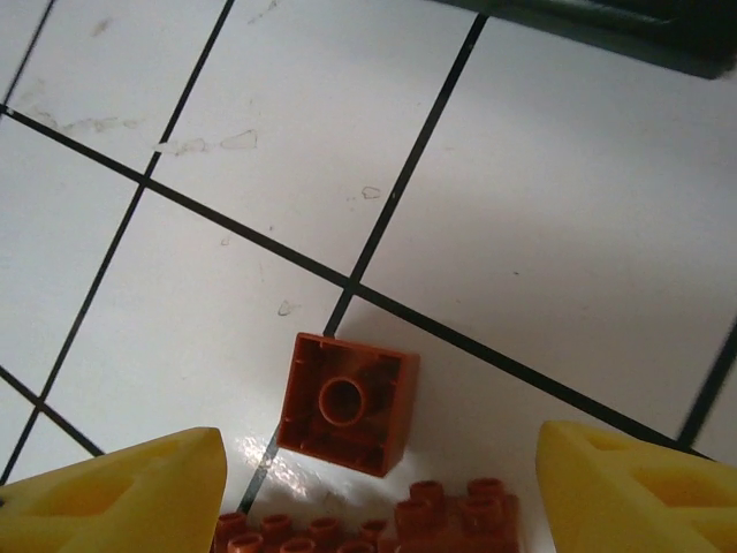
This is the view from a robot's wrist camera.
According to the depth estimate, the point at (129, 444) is 0.167 metres from the camera.
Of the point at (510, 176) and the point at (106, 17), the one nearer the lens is the point at (510, 176).
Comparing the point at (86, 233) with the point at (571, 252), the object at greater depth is the point at (86, 233).
